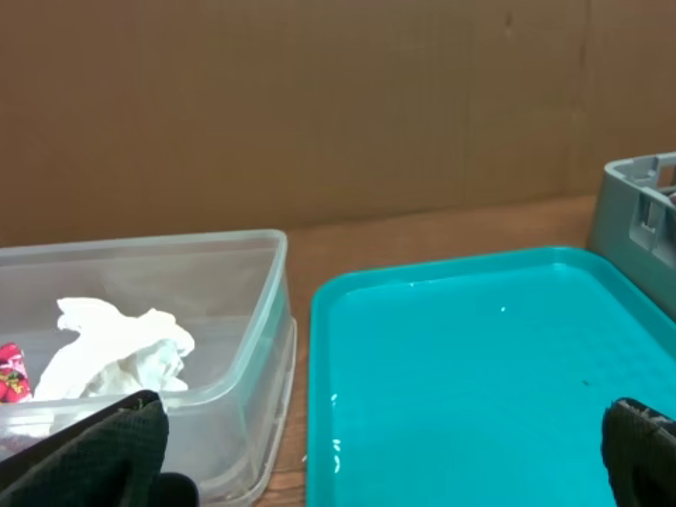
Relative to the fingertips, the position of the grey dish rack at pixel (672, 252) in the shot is higher.
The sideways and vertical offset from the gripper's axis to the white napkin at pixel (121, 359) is 18.9 cm to the left and 13.8 cm down.
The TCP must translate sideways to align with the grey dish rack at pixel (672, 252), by 24.2 cm to the right.
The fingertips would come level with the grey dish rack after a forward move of 27.8 cm.
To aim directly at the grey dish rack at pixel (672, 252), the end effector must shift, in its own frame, down.
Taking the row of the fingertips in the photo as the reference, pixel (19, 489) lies below it.
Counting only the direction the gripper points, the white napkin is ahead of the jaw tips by 18.7 cm.
